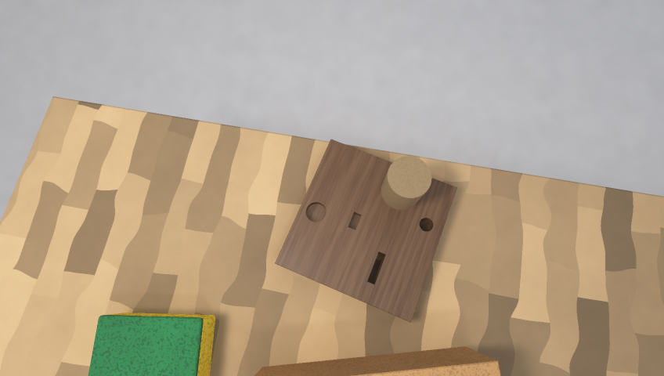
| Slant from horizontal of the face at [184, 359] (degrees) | 0 |
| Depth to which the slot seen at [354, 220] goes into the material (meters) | 0.008 |
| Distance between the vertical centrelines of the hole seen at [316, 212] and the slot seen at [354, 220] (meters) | 0.038 |
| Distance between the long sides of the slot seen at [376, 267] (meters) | 0.007 |
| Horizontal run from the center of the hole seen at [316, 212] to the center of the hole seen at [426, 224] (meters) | 0.107 |
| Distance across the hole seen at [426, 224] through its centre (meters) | 0.013 |
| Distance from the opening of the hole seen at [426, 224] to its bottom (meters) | 0.017 |
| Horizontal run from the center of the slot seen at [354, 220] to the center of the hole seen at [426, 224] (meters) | 0.068 |
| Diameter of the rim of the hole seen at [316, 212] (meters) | 0.020 |
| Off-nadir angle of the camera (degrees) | 15 |
